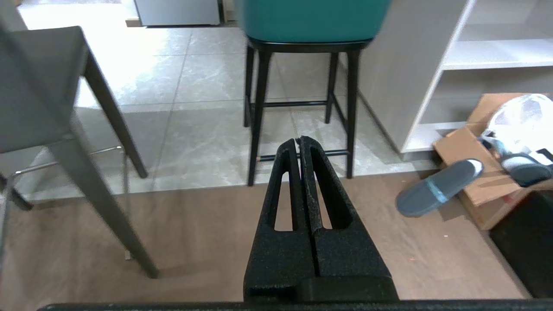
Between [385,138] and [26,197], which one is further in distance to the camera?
[385,138]

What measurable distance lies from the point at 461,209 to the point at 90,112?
5.490ft

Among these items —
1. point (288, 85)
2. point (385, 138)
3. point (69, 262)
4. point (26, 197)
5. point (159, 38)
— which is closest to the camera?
point (69, 262)

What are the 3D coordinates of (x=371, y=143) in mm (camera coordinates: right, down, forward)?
(421, -55, 1254)

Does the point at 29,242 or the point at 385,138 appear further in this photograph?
the point at 385,138

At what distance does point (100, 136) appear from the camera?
1.240 meters

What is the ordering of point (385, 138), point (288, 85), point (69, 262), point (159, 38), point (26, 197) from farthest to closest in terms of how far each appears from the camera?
point (159, 38)
point (288, 85)
point (385, 138)
point (26, 197)
point (69, 262)

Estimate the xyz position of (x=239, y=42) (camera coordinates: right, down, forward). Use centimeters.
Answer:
(-27.8, -82.1, 202.0)

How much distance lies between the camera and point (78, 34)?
2.113 ft

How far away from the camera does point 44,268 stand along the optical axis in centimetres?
82.2

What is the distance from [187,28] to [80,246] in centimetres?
185.4

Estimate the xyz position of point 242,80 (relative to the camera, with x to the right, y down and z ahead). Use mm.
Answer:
(-207, -438, 1633)

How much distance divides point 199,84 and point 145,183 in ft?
2.443

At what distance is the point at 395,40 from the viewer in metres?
1.060

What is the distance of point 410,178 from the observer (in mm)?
1107

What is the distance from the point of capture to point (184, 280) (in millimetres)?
808

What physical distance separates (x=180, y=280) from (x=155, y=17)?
6.865ft

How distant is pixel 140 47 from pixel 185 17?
0.497 metres

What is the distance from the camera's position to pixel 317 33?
0.684m

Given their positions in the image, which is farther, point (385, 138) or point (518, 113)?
point (385, 138)

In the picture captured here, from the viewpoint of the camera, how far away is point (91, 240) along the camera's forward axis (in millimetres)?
884

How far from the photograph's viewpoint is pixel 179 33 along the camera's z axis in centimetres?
212.2

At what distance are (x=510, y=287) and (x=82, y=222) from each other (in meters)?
1.352
